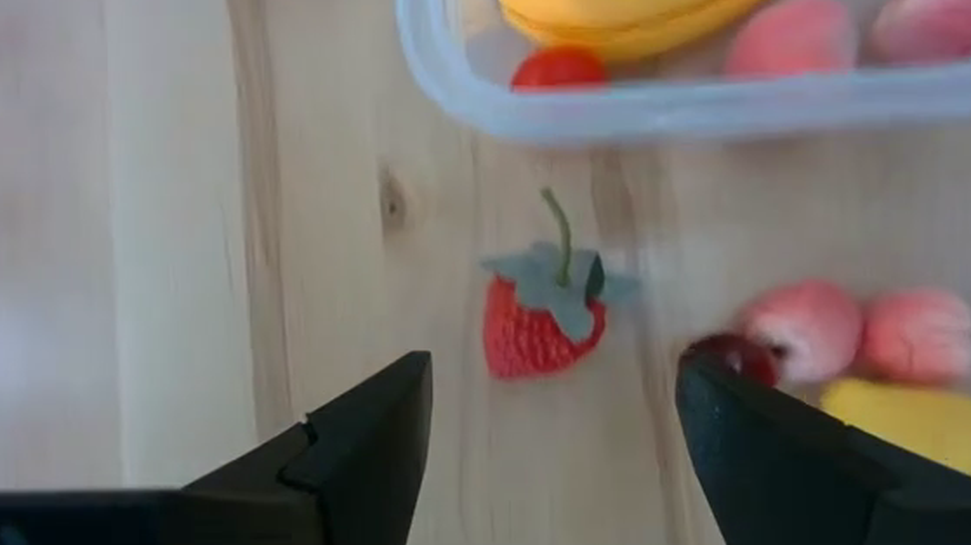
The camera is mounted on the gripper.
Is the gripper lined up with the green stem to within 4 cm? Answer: yes
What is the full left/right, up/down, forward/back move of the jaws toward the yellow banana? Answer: 2.3 cm to the right; 7.3 cm up; 5.6 cm forward
